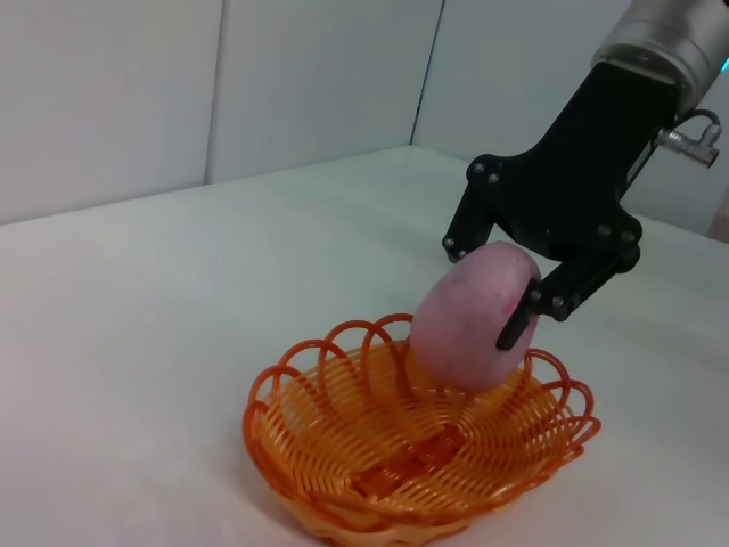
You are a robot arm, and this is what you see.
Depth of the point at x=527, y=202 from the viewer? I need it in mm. 300 mm
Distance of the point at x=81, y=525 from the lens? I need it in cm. 25.3 cm
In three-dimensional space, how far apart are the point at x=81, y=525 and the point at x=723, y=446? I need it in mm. 327 mm
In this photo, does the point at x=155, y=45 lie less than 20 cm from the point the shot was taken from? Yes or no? no
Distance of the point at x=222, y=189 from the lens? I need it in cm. 60.6 cm
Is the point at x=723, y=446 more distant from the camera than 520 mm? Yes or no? no
